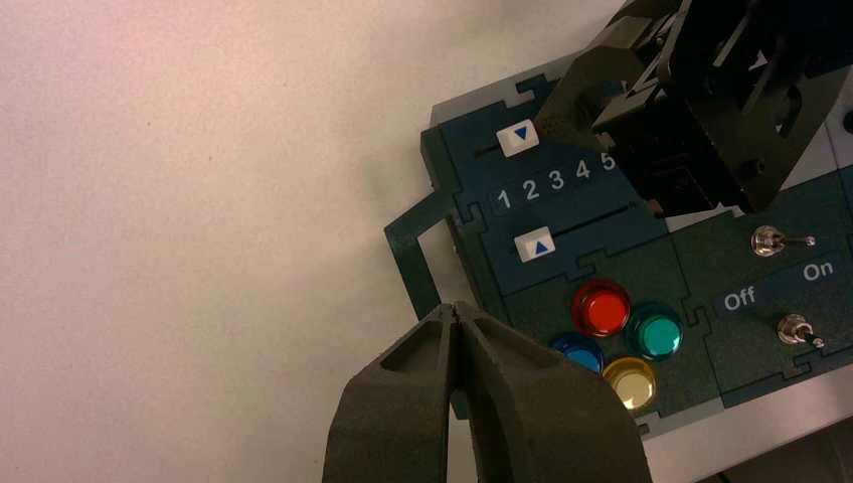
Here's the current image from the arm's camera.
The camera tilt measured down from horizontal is 85 deg.
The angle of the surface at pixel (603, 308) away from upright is 82 deg.
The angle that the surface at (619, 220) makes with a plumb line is 89 deg.
